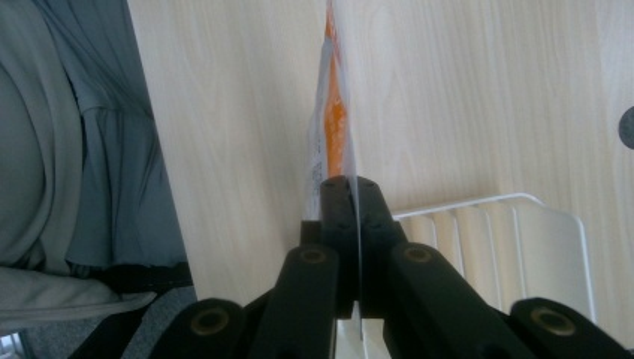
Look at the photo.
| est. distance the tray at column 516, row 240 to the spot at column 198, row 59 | 374 mm. |
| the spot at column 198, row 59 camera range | 337 mm. |
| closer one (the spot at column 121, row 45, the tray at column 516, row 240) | The tray at column 516, row 240. |
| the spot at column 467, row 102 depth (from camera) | 343 mm. |
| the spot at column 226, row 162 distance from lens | 346 mm. |
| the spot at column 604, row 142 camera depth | 354 mm. |
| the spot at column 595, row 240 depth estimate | 367 mm. |
